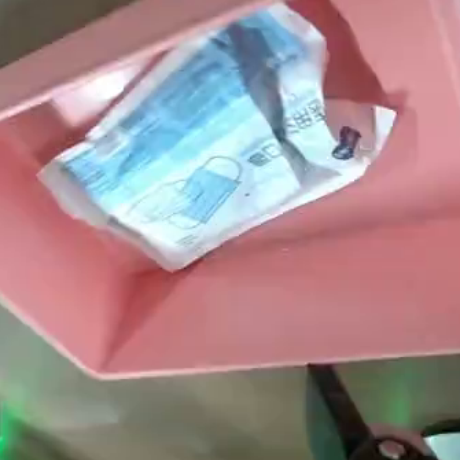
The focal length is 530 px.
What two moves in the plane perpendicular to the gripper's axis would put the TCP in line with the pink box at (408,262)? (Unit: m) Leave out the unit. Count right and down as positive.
0.156, 0.021
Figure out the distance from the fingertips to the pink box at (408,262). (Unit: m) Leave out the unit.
0.253
